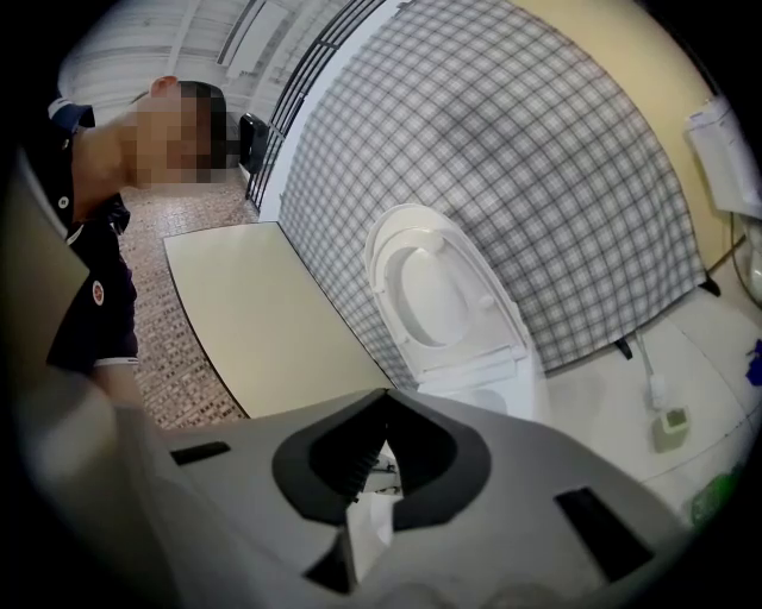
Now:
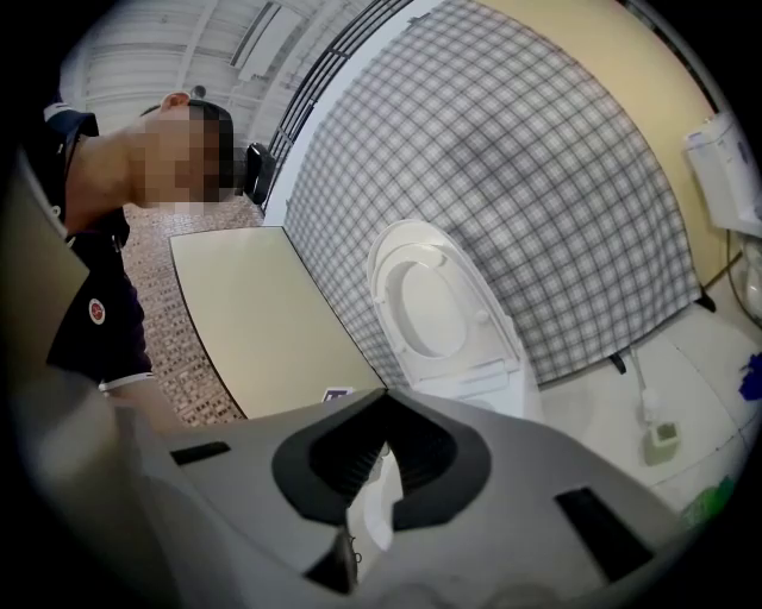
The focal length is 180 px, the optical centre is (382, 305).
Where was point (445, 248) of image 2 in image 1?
[447, 231]
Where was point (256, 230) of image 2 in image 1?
[251, 226]
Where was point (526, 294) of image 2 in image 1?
[530, 279]
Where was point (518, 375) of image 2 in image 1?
[526, 362]
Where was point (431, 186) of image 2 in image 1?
[428, 170]
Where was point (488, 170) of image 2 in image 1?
[487, 152]
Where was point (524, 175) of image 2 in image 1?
[523, 156]
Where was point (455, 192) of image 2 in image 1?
[453, 175]
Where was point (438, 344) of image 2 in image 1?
[442, 333]
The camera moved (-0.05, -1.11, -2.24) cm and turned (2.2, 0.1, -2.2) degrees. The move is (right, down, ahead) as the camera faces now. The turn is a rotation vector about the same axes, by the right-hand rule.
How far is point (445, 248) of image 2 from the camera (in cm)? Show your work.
Same point in image 1: (447, 231)
Lens distortion: small
Corrected for the turn = (447, 231) rotated by (-2.2, -0.1, 2.2) degrees = (448, 241)
Parallax in y = 241 - 248 = -7 px, too small to triangulate
Depth by eye ≈ 44.9 cm
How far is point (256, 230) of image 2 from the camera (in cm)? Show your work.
Same point in image 1: (251, 226)
Lens distortion: too large to triangulate
Depth by eye ≈ 116.7 cm
